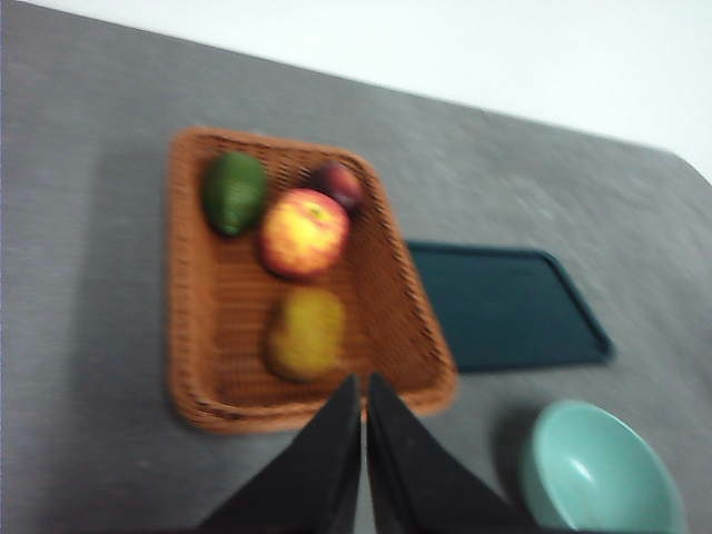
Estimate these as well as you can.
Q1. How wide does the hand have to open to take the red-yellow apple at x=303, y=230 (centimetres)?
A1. 6.9

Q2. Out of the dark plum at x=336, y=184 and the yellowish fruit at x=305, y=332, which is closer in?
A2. yellowish fruit

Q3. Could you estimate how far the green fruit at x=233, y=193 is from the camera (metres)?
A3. 0.419

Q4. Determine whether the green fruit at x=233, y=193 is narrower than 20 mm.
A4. no

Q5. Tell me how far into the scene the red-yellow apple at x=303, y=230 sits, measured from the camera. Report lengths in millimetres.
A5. 397

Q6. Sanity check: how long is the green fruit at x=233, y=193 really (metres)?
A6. 0.076

